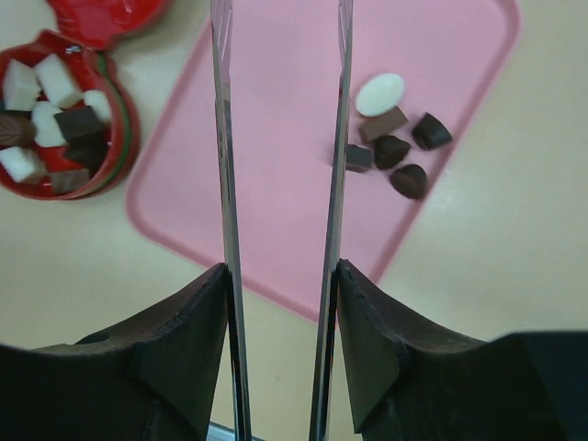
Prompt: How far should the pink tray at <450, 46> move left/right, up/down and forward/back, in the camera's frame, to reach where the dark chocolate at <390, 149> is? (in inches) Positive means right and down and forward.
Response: (-2.0, 3.4, -0.5)

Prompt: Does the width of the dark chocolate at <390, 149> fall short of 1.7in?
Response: yes

